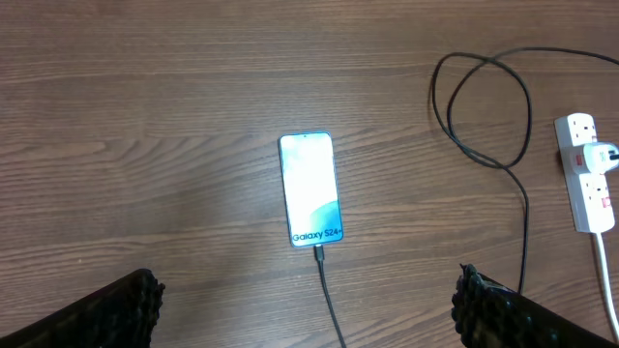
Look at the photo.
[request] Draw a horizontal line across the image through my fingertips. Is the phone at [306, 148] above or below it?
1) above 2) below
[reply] 1
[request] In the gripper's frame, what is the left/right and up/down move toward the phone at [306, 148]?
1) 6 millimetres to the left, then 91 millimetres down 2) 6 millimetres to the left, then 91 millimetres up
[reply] 1
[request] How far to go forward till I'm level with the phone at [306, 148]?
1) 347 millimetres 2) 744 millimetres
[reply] 1
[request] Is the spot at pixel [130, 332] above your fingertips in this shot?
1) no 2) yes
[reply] 1
